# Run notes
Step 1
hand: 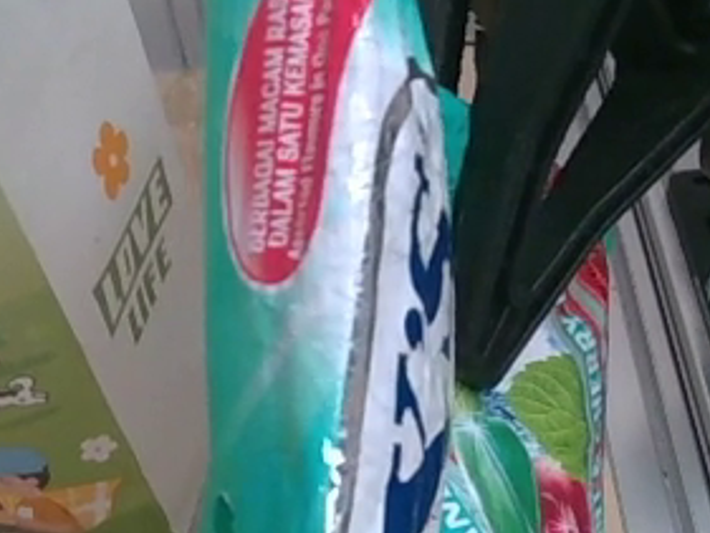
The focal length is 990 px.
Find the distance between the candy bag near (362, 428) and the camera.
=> Roughly 7.4 centimetres
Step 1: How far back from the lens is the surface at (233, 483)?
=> Roughly 8.3 centimetres
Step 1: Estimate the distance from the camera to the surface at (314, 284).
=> Roughly 7.5 centimetres
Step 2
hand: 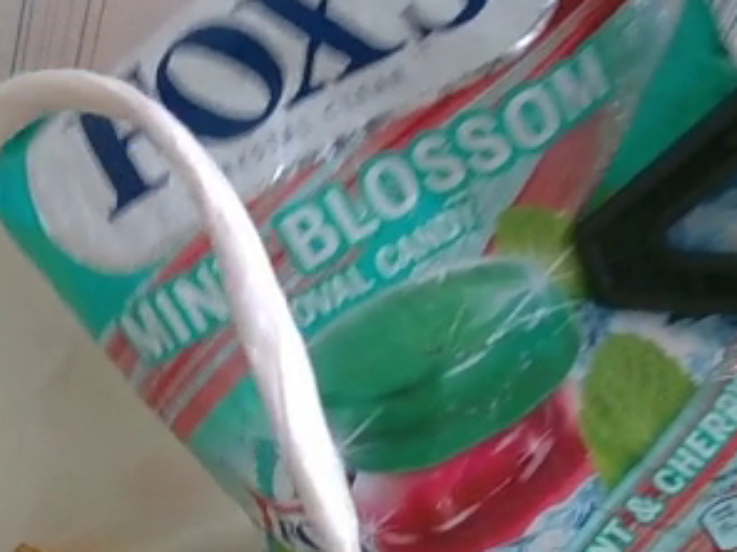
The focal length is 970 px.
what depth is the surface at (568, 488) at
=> Roughly 16.3 centimetres
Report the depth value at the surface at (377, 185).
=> Roughly 15.4 centimetres
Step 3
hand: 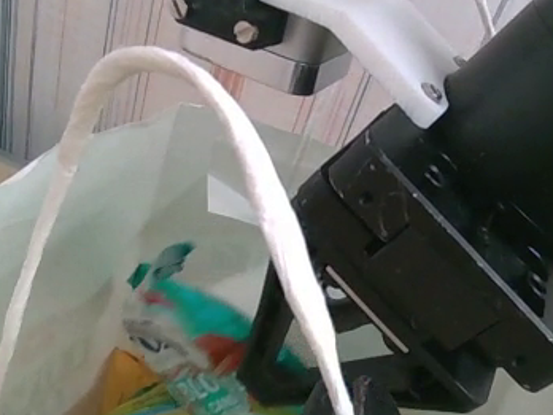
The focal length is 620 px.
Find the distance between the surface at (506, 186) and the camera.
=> Roughly 13.5 centimetres
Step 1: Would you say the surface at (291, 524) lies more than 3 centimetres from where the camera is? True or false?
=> True
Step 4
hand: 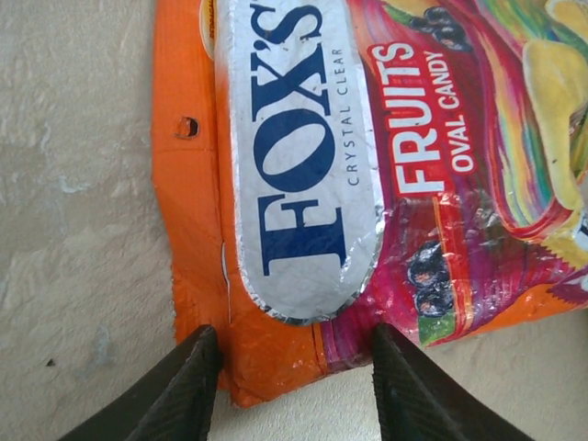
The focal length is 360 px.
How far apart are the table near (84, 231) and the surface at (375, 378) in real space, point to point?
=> Roughly 8.3 centimetres
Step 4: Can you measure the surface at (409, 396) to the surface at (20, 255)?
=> Roughly 9.5 centimetres
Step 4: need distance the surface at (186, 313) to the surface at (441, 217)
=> Roughly 6.9 centimetres
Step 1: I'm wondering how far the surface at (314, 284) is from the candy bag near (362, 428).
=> Roughly 1.2 centimetres
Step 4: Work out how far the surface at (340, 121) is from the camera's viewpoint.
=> Roughly 8.6 centimetres
